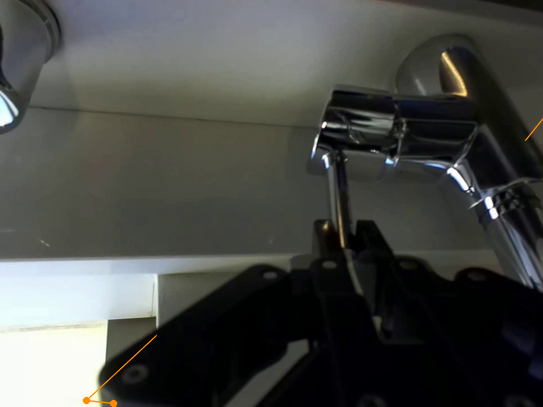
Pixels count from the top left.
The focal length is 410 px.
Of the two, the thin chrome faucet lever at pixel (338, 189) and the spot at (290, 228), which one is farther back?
The spot at (290, 228)
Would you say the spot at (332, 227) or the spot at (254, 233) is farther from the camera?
The spot at (254, 233)
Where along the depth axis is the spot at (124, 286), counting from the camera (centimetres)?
23.8 cm
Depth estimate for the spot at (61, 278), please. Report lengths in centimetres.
21.6 cm
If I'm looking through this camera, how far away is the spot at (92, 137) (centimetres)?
24.4 cm
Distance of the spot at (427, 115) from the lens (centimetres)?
20.9 cm
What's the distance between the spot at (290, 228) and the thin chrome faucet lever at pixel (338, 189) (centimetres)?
6.1 cm
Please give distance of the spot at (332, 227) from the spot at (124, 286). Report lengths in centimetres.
13.8 cm
